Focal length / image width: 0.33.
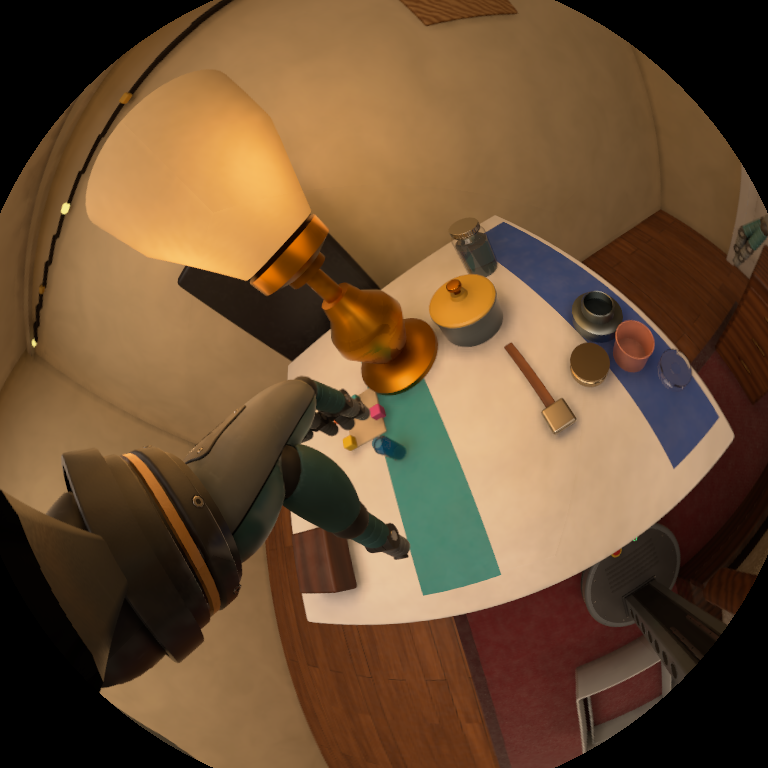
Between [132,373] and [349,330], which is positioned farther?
[132,373]

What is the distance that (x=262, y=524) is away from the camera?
6.6 centimetres

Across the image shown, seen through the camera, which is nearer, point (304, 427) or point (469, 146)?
point (304, 427)

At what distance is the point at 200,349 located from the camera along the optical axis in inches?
47.24

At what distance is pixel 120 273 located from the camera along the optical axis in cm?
68.8

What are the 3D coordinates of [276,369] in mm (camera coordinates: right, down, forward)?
(-666, -90, 1472)

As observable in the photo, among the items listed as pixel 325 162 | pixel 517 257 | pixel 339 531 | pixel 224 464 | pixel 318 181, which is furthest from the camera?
pixel 318 181

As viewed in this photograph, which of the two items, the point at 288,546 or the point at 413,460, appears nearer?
the point at 413,460

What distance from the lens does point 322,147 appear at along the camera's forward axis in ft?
2.163

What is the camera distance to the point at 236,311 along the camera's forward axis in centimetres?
91.0

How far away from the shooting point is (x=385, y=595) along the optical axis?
0.405 metres

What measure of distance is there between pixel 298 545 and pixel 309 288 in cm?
88.9

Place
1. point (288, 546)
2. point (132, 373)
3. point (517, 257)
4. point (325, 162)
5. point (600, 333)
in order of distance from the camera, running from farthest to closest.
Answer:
point (288, 546) > point (132, 373) > point (325, 162) > point (517, 257) > point (600, 333)

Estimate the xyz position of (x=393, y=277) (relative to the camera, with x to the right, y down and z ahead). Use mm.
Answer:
(48, -539, 1204)

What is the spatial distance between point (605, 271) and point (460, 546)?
1910 mm

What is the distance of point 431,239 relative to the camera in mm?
1079

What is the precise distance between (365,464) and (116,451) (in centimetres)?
209.5

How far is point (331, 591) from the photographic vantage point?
398 mm

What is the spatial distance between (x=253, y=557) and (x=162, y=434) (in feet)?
4.407

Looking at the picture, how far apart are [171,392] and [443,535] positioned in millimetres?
1882

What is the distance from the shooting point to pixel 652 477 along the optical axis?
0.748ft

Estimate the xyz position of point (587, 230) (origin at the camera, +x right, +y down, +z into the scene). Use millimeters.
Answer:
(1378, -1040, 1093)

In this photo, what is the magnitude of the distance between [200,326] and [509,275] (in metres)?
1.431
